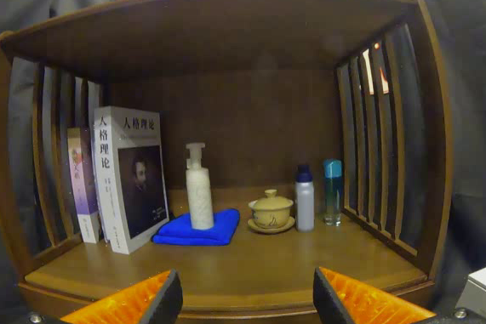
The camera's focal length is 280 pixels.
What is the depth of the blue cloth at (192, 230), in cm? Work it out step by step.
Real size ~ 14.9 cm
Edge pixels: (154, 235), (236, 225)
Size in pixels = sqrt((236 - 154)**2 + (235 - 225)**2) = 83 px
Depth = focal length * real size / size in pixels = 280 * 14.9 / 83 = 50.3 cm
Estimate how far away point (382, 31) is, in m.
0.330
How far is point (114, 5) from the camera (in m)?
0.239
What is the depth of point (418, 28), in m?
0.240
